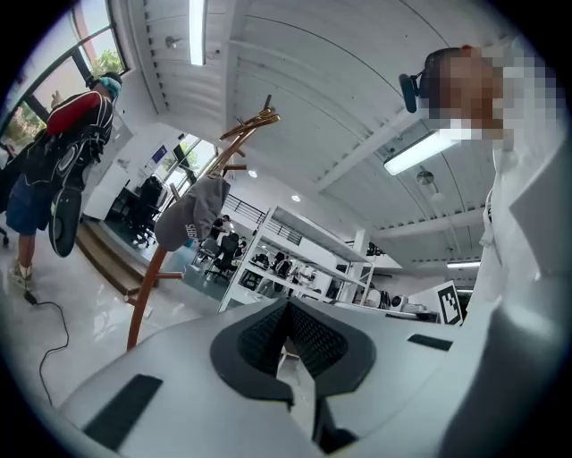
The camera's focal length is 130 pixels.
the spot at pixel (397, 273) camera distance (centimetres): 471
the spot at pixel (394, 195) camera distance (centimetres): 193
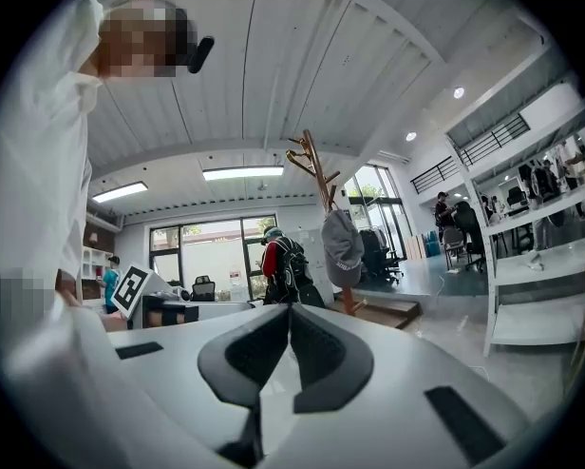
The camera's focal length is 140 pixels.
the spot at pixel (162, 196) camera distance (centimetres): 248
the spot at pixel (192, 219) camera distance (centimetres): 323
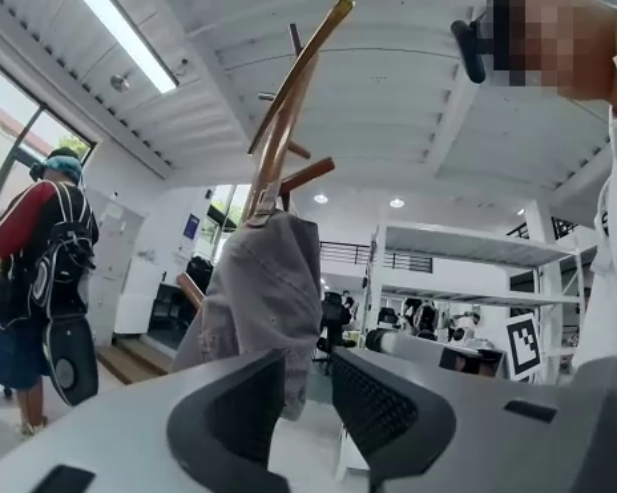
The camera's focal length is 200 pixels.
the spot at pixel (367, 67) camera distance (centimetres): 122
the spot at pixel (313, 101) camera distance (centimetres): 162
